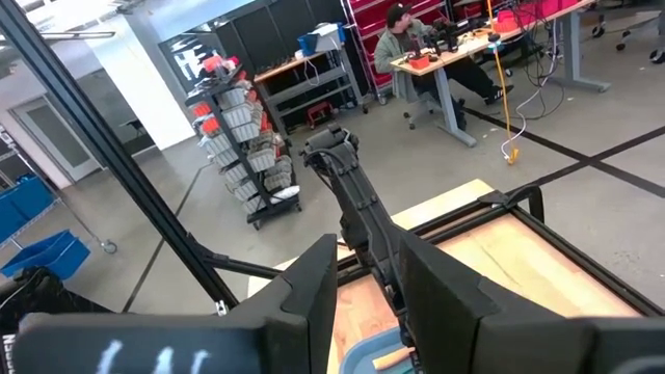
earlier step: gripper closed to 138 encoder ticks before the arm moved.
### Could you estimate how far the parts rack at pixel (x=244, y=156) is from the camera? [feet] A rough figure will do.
I'd estimate 9 feet.

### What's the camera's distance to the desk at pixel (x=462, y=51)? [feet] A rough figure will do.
It's 8 feet away.

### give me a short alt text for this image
tilted gripper-camera view of a robot workstation in a busy workshop.

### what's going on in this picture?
a robot's dark gripper fingers and a black arm are over a wooden tabletop in a workshop, with a rack of bins and a person sitting at a bench in the background.

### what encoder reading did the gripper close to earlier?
138 encoder ticks

